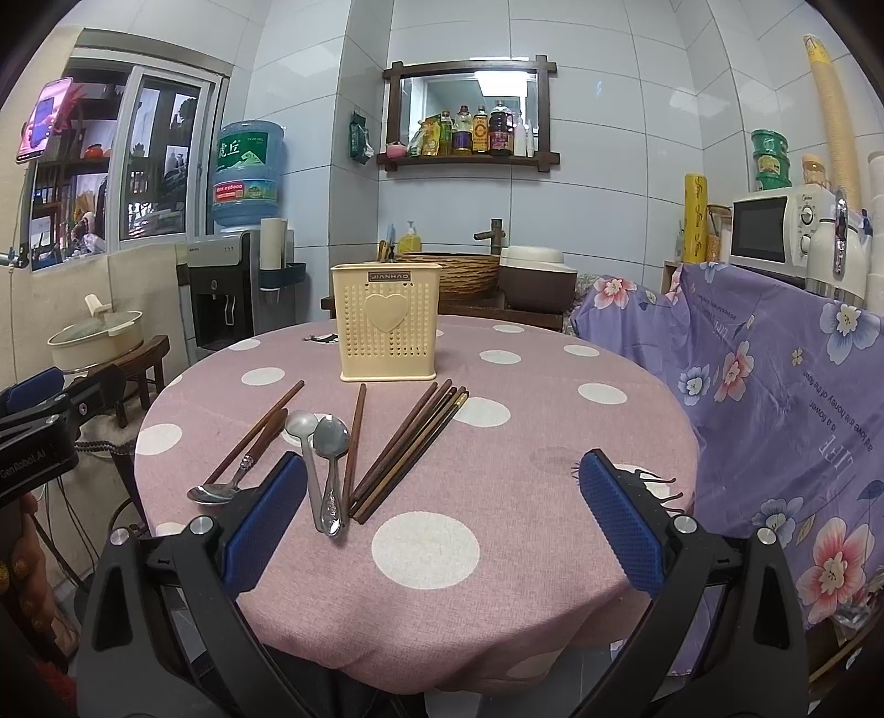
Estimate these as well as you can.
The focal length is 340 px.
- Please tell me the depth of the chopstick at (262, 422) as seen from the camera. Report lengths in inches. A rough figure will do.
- 13 inches
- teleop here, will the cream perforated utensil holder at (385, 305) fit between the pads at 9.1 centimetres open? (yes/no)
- No
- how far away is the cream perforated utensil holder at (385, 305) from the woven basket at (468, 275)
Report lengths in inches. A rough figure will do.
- 26 inches
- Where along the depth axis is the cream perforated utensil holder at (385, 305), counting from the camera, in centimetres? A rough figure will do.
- 42 centimetres
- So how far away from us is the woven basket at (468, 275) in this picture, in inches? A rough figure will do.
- 40 inches
